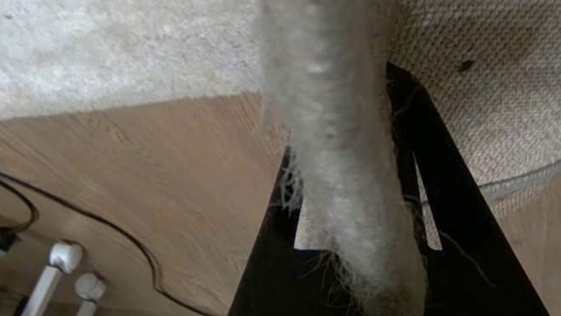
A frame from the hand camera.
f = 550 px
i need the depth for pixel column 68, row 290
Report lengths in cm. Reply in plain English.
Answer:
I'd estimate 120.9 cm.
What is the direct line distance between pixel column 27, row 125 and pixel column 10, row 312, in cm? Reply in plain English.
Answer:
It's about 107.8 cm.
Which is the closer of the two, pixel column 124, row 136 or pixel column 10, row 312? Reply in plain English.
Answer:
Going with pixel column 124, row 136.
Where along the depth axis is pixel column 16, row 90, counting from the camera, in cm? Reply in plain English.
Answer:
Estimated at 58.1 cm.
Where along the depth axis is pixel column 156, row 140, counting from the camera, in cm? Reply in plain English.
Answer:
Approximately 62.3 cm.
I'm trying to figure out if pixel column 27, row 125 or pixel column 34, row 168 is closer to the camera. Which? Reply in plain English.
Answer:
The nearer one is pixel column 27, row 125.
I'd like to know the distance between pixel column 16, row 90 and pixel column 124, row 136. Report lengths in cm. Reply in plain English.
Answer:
Estimated: 12.0 cm.
